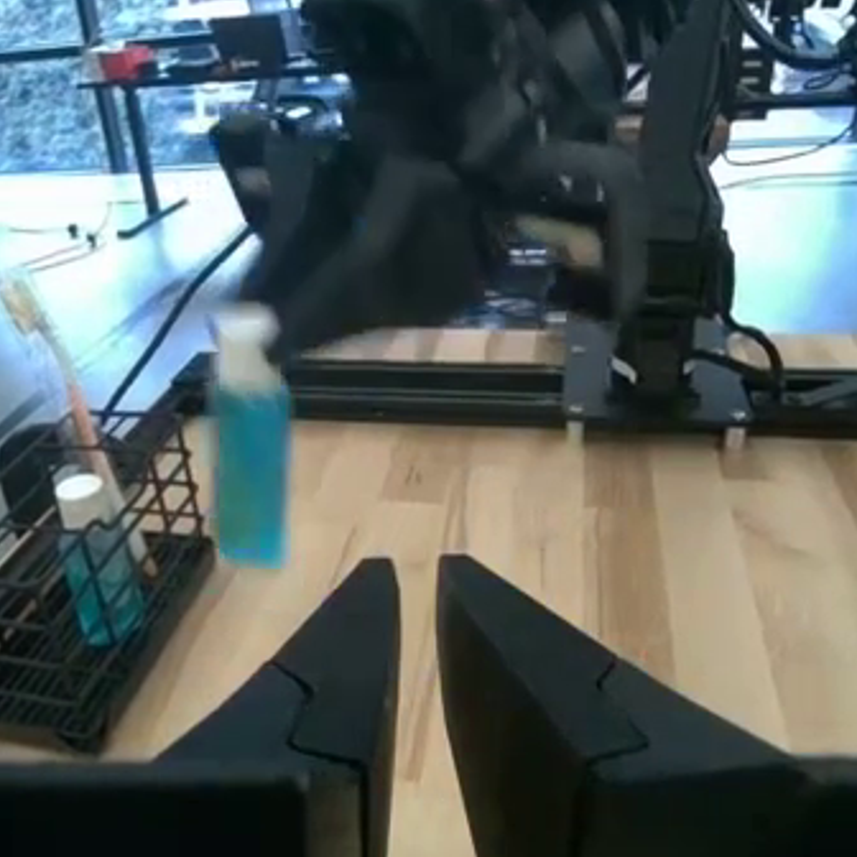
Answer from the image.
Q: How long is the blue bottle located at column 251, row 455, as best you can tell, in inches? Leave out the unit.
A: 3.7
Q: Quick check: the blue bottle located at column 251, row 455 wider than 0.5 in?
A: yes
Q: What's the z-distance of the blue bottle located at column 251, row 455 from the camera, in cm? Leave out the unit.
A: 28.1
